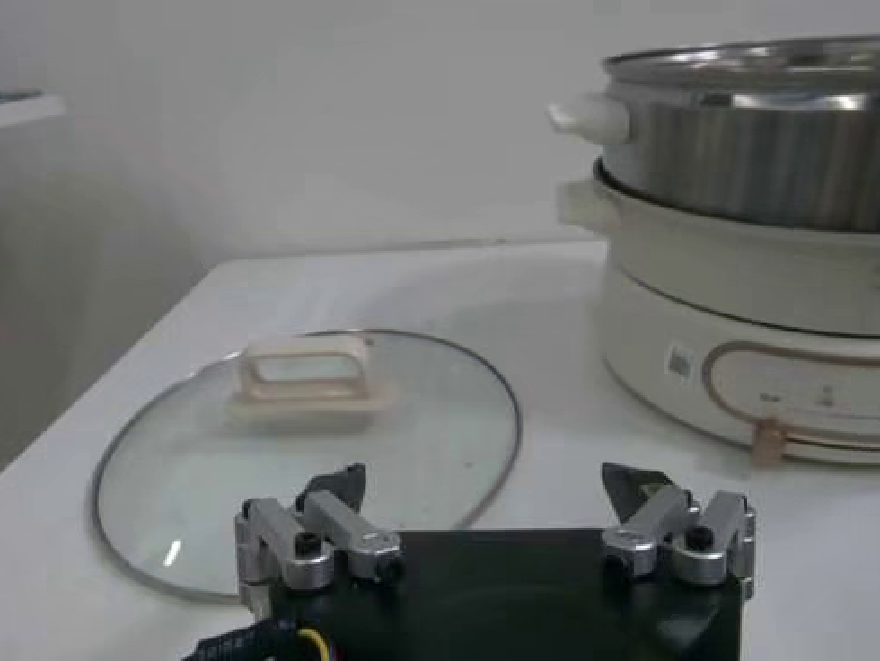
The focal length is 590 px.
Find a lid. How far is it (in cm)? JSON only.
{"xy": [387, 399], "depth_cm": 39.6}
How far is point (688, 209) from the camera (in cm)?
32.2
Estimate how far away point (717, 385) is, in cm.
34.6
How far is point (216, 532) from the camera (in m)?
0.332
